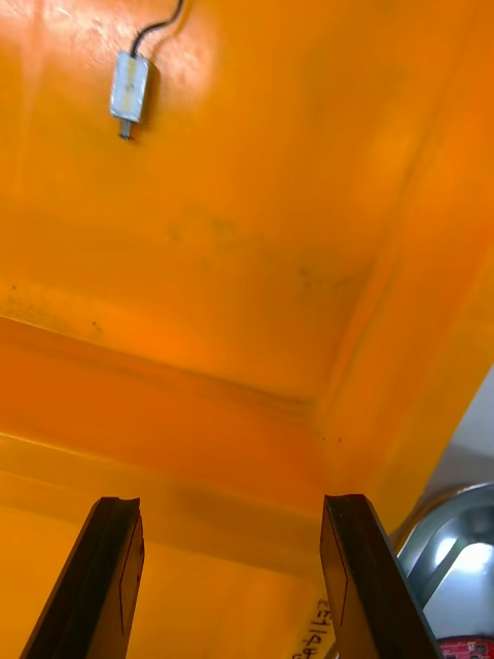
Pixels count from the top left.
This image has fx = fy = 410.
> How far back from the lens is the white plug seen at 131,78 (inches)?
about 5.5 inches
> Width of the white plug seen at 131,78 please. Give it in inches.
about 0.5 inches
